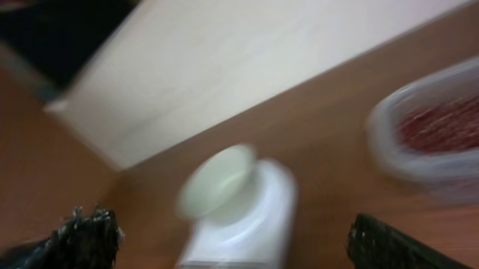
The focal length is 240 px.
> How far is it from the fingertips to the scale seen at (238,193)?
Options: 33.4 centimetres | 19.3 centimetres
19.3 centimetres
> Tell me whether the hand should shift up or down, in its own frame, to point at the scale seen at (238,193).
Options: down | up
down
